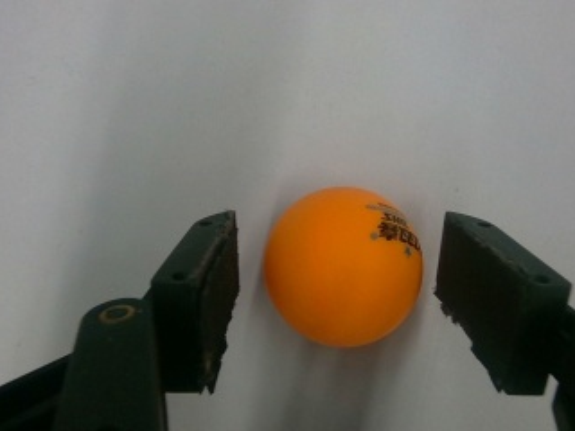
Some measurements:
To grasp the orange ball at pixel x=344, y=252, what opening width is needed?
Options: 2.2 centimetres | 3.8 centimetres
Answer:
3.8 centimetres
